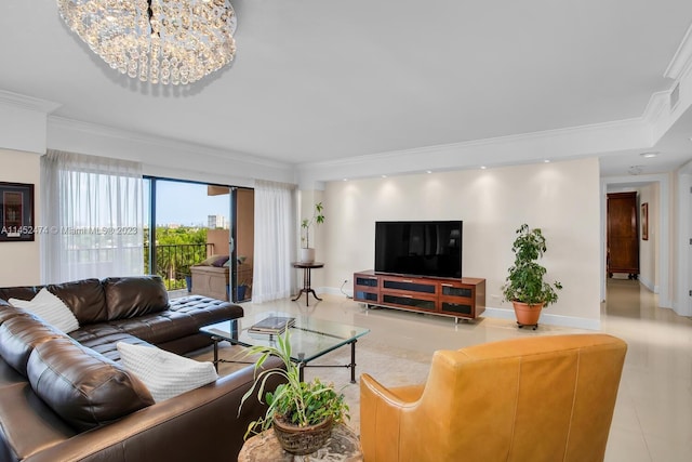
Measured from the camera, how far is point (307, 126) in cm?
448

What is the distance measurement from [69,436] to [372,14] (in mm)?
2500

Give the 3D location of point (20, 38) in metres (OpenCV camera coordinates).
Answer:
(-2.23, -1.32, 2.42)

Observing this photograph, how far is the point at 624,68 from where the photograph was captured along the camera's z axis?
9.38 feet

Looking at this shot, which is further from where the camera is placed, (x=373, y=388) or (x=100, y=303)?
(x=100, y=303)

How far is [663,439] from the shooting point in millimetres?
2301

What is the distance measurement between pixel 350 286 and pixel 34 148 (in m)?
5.11

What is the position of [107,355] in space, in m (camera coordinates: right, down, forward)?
(-1.74, 0.91, 2.58)

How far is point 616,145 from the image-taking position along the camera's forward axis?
4.27 m

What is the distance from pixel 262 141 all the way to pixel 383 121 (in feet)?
6.30

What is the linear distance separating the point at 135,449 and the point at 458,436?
1093 millimetres

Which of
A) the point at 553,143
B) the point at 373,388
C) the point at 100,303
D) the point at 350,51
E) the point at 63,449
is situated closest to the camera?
the point at 63,449

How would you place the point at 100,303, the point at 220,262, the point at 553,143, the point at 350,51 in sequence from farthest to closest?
1. the point at 220,262
2. the point at 553,143
3. the point at 100,303
4. the point at 350,51

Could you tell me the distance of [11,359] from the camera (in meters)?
1.75

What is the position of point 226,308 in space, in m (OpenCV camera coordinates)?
(-1.35, 0.88, 3.98)

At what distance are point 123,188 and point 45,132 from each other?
102 cm

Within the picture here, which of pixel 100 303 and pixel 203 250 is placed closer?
pixel 100 303

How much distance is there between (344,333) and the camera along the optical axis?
3.21 metres

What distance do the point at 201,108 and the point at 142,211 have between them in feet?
6.13

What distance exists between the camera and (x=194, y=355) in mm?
3725

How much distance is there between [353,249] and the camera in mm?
6961

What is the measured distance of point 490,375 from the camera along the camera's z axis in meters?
1.22
